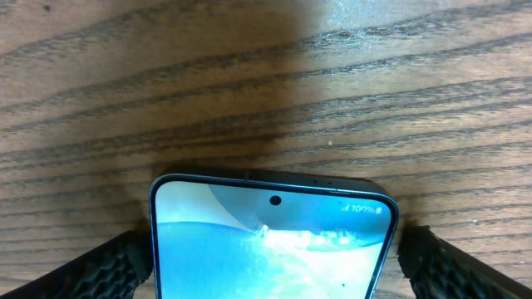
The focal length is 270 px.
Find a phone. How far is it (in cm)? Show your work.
Location: (267, 235)
Edge pixels: (152, 234), (392, 234)
Size in the image = 392 - 152 = 240 px
Actual size: about 7.8 cm
Depth = focal length * actual size / size in the image = 270 * 7.8 / 240 = 8.8 cm
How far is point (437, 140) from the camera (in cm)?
8.2
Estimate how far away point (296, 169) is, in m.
0.086
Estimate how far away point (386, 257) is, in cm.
9.9
